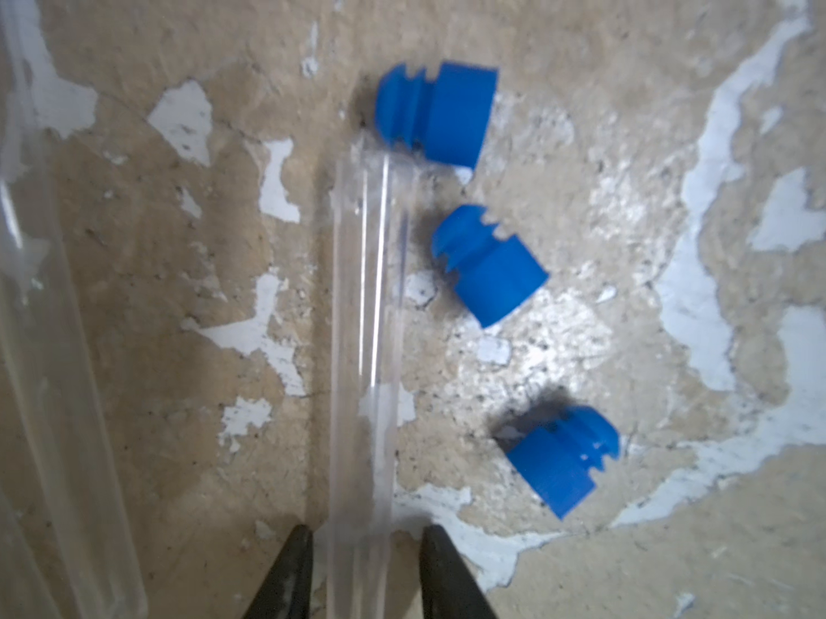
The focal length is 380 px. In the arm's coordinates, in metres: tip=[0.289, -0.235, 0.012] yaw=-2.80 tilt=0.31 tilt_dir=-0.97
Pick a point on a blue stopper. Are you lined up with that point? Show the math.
Blue stopper: at (426, 114)
Where the gripper would land: (367, 544)
Error right in the picture ≈ 0.012 m
Error up in the picture ≈ 0.091 m
Picture right, in the arm's axes = (cos(yaw), sin(yaw)) = (cos(-2.80), sin(-2.80)) = (-0.942, -0.335)
Picture up, in the arm's axes = (-sin(yaw), cos(yaw)) = (0.335, -0.942)
Move = error right × picture right + error up × picture up = 0.012 × (-0.942, -0.335) + 0.091 × (0.335, -0.942) = (0.019, -0.090) m
New position = tip + move = (0.289, -0.235) + (0.019, -0.090) = (0.308, -0.325) m
Length of the move = √(0.019² + (-0.090)²) = 0.092 m
Lined up (within 0.02 m)? 0.092 ≥ 0.02, so no
